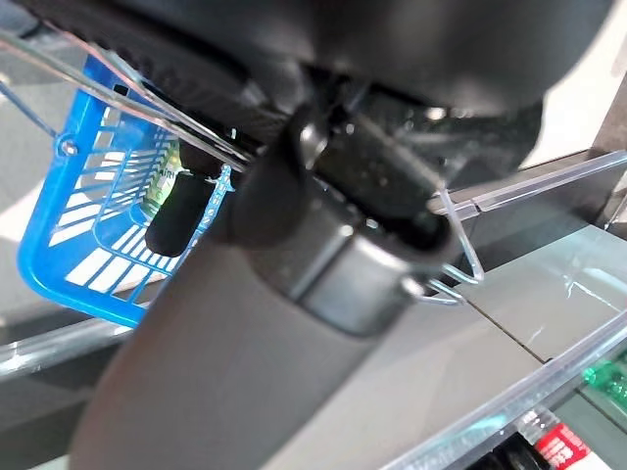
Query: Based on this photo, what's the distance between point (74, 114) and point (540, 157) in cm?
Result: 133.8 centimetres
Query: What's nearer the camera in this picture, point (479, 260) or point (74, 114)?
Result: point (74, 114)
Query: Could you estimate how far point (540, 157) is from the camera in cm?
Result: 106.9 centimetres
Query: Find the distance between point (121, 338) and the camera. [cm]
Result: 53.9 centimetres
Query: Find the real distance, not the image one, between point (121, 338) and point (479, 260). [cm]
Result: 100.5 centimetres
